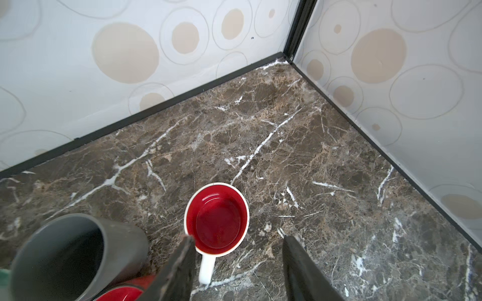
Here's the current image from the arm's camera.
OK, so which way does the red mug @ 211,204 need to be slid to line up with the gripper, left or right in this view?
right
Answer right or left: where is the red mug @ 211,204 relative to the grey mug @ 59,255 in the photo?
right
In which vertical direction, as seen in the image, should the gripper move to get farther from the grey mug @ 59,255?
up
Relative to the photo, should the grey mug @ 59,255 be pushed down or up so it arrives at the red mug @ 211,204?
up
